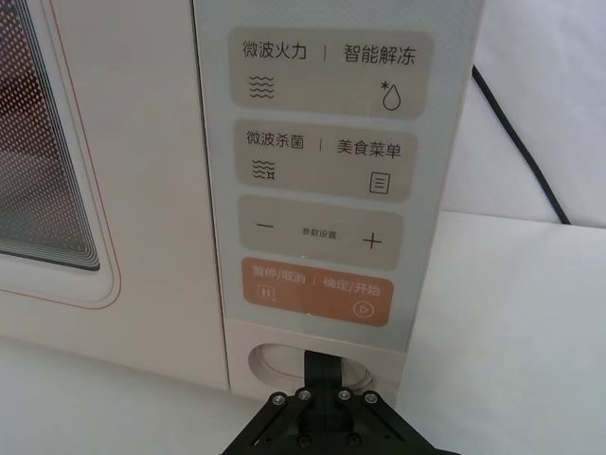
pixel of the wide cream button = <281, 363>
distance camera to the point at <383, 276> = 134 mm.
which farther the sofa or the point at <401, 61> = Not visible.
